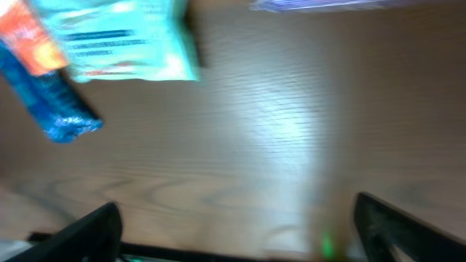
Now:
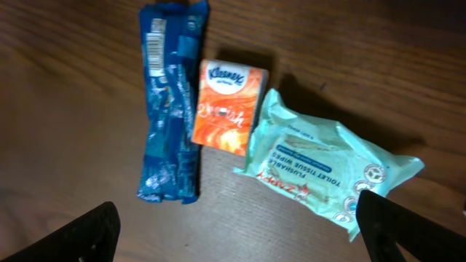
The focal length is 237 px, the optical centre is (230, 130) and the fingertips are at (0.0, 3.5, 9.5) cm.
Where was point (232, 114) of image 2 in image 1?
[22, 32]
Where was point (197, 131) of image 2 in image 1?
[28, 64]
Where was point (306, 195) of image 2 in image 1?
[130, 69]
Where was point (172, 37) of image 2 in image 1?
out of view
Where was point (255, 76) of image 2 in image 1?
out of view
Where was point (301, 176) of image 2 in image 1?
[109, 54]
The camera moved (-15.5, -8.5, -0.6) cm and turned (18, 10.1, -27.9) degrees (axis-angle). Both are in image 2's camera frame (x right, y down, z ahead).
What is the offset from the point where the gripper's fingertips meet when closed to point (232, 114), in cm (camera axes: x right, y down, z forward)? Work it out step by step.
Same point in image 1: (22, 32)
Lens distortion: small
Corrected for the turn = (22, 32) rotated by (-18, -10.1, 27.9) degrees = (34, 7)
Shift in x = 34 - 232 = -198 px
Pixels from centre = 34 - 230 = -196 px
Depth = (focal length · move right - pixels from centre · move ahead) / shift = (237 · (-15.5) - (-196) · (-0.6)) / (-198) = (-3673.5 - 117.6) / (-198) = -3791.1 / (-198) = 19.1 cm
Right of the camera = (x - centre x) · depth / focal length = (232 - 230) · 19.1 / 237 = 0.2 cm
Down from the camera = (y - centre y) · depth / focal length = (114 - 130) · 19.1 / 237 = -1.3 cm
Offset = (right, down, depth) - fingertips = (0.2, -1.3, 19.1) - (0.0, 3.5, 9.5) = (0.2, -4.8, 9.6) cm
Between the fingers? no
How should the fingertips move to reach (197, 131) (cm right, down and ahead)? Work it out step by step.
Same point in image 1: (28, 64)
Lens distortion: small
Corrected for the turn = (28, 64) rotated by (-18, -10.1, 27.9) degrees = (16, 32)
Shift in x = 16 - 197 = -181 px
Pixels from centre = 16 - 230 = -214 px
Depth = (focal length · move right - pixels from centre · move ahead) / shift = (237 · (-15.5) - (-214) · (-0.6)) / (-181) = (-3673.5 - 128.4) / (-181) = -3801.9 / (-181) = 21.0 cm
Right of the camera = (x - centre x) · depth / focal length = (197 - 230) · 21.0 / 237 = -2.9 cm
Down from the camera = (y - centre y) · depth / focal length = (131 - 130) · 21.0 / 237 = 0.1 cm
Offset = (right, down, depth) - fingertips = (-2.9, 0.1, 21.0) - (0.0, 3.5, 9.5) = (-2.9, -3.4, 11.5) cm
Between the fingers? no
